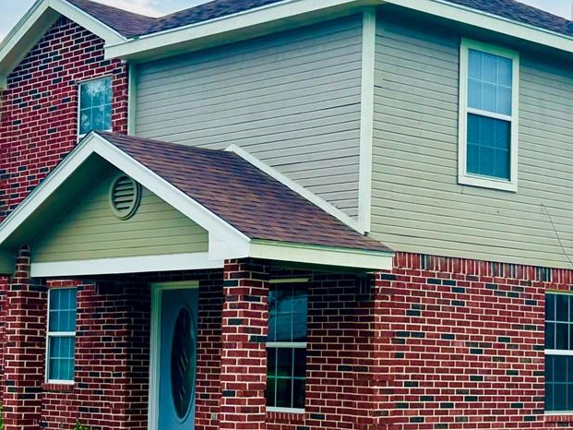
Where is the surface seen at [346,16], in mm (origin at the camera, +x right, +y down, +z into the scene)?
(715, -2366, 13552)

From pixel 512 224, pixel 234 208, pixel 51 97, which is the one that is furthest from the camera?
pixel 51 97

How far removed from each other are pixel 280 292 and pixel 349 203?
5.49ft

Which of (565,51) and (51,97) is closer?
(565,51)

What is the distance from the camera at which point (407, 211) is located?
13479 millimetres

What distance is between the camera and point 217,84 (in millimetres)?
15281

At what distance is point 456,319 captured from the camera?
45.5 feet

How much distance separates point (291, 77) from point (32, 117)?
5596mm

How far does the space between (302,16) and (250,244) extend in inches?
142

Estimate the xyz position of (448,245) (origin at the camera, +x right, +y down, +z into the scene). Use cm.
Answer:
(200, 38, 1390)

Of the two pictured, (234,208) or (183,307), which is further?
(183,307)

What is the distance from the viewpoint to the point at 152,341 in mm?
15835

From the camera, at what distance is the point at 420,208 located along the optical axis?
13.6 metres

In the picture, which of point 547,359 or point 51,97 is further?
point 51,97

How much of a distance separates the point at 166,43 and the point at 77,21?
234 centimetres

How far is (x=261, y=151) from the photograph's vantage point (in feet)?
47.4

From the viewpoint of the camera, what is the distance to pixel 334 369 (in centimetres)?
1329

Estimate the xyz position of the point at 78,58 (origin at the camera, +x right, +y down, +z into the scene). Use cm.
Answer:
(-314, -237, 1731)

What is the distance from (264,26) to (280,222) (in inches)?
125

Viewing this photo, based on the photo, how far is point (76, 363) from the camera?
649 inches

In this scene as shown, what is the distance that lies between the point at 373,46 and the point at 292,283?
3.06 meters

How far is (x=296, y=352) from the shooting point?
1387 centimetres

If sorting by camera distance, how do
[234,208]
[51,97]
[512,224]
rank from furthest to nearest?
[51,97], [512,224], [234,208]
